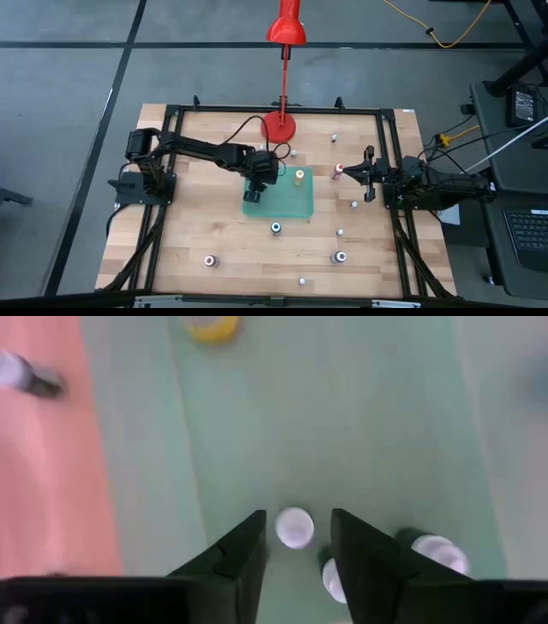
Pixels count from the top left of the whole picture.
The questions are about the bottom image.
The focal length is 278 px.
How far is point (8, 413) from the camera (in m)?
0.181
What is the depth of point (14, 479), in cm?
17.9
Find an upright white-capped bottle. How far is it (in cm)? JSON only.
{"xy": [295, 526], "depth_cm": 13.7}
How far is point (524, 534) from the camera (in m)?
0.154
